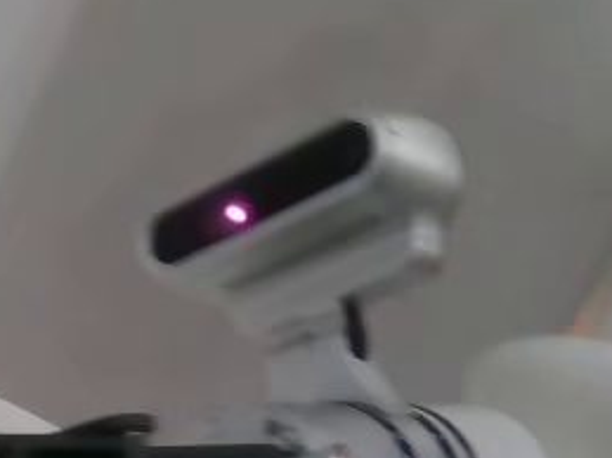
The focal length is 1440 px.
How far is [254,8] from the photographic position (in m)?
1.598

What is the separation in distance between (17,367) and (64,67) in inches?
14.71

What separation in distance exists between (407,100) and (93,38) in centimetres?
36.3

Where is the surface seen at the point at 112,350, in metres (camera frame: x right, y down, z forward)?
(-0.230, 0.144, 1.725)

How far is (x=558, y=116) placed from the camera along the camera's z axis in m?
1.691

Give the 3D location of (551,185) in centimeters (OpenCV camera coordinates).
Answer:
(29.6, -5.3, 172.5)

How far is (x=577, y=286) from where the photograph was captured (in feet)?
5.873

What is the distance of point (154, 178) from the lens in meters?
1.656

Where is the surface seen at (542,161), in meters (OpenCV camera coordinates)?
(0.282, -0.080, 1.710)

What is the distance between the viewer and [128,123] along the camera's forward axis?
5.366ft

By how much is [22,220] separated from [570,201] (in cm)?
65.2

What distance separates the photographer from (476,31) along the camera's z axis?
163.1 cm

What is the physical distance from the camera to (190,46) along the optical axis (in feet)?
5.278

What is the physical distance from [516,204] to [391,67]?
23.7cm

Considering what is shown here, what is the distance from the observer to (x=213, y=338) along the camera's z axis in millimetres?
1720

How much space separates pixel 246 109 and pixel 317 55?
102 millimetres

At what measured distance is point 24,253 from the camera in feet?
5.533

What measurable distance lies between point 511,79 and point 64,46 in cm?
51.2
